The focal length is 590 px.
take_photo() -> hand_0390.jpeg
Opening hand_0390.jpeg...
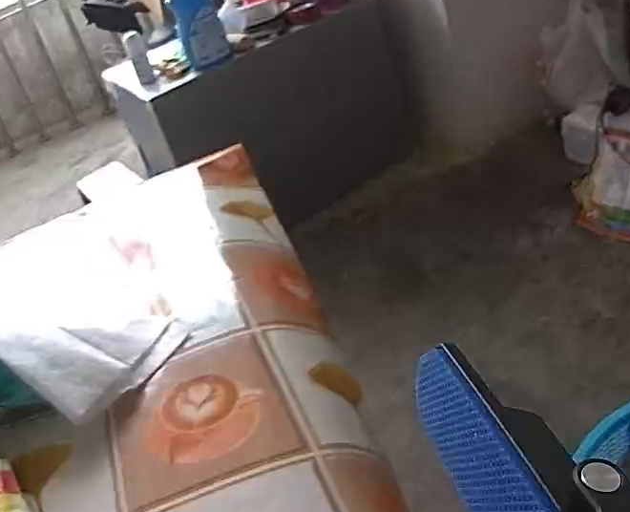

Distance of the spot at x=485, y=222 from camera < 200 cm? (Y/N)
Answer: Y
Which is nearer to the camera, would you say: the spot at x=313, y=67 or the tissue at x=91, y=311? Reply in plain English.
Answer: That would be the tissue at x=91, y=311.
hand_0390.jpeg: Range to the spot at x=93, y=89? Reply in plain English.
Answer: The camera is 225.6 cm from the spot at x=93, y=89.
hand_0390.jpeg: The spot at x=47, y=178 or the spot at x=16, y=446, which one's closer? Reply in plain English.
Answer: It looks like the spot at x=16, y=446 is nearer.
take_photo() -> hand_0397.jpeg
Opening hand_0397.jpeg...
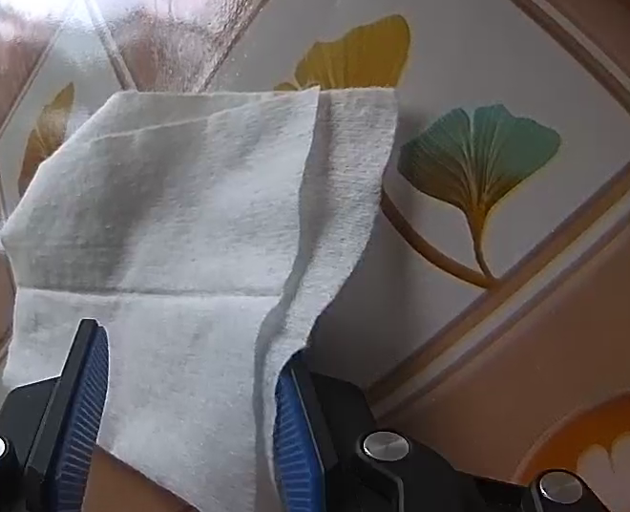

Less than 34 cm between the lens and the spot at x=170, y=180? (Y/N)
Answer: Y
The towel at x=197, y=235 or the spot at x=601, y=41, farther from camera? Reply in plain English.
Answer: The more distant is the towel at x=197, y=235.
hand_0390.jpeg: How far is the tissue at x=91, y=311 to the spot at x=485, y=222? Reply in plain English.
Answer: Looks like 90.0 cm.
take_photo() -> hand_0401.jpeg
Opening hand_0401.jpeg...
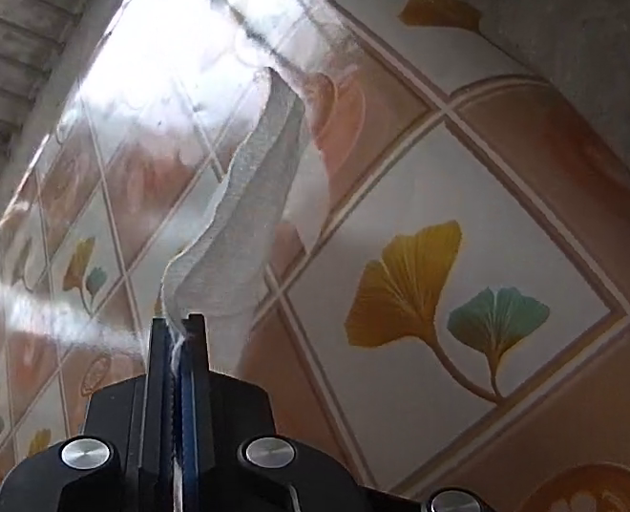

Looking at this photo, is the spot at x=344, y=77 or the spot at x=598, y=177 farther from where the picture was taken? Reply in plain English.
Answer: The spot at x=344, y=77 is deeper.
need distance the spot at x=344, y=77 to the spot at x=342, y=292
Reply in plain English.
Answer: approx 9.3 cm
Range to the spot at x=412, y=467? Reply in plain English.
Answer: About 17.8 cm from the camera.
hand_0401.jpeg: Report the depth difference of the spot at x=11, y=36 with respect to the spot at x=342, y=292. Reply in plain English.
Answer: It's 186.9 cm deeper.
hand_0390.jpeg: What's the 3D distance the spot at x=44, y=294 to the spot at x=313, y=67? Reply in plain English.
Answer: Close to 86.2 cm.
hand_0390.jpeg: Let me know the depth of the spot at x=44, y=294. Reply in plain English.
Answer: Around 43.0 cm.
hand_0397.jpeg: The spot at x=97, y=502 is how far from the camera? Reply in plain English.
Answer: That's 16.9 cm.
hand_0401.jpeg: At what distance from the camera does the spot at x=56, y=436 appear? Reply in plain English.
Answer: It's roughly 36.1 cm from the lens.
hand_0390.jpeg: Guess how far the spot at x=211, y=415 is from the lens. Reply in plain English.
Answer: 30.1 cm from the camera.
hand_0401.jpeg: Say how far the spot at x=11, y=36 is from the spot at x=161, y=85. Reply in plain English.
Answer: roughly 221.5 cm
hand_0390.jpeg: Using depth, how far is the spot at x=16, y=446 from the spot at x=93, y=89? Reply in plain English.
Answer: The distance is about 224.1 cm.
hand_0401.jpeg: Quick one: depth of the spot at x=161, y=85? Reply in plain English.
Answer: About 37.2 cm.
